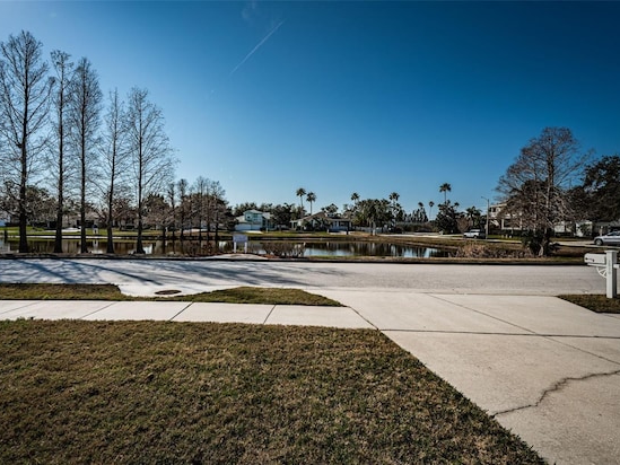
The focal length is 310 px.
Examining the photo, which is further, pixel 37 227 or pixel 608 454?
pixel 37 227

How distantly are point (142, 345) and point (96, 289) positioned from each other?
5172 mm

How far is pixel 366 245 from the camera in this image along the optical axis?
38.4 m

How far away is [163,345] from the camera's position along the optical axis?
4.24 metres

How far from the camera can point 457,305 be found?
303 inches

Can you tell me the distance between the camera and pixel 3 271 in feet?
35.3

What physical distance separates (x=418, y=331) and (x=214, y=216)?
45.5 m

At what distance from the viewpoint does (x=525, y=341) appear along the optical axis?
17.3ft

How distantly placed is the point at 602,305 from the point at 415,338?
19.6 feet

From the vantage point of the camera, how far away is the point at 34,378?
3.25 m

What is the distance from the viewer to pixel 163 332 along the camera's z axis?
189 inches

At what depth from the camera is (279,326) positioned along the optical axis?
17.7ft

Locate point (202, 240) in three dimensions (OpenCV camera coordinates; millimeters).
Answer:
(-14393, 1182, 40130)

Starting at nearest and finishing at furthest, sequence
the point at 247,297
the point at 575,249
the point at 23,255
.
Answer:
the point at 247,297 < the point at 23,255 < the point at 575,249

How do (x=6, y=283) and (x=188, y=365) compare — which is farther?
(x=6, y=283)

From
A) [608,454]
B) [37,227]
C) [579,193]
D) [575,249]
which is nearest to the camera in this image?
[608,454]

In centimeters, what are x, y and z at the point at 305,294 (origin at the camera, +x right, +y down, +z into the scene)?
(-15, 164, 816)

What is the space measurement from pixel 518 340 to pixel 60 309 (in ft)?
28.3

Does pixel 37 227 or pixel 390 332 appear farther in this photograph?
pixel 37 227

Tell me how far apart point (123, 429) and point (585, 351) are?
20.4ft

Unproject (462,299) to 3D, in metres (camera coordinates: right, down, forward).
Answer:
(3.99, 1.78, 8.39)

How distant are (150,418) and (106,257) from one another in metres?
16.0

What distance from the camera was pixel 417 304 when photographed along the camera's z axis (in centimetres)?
760
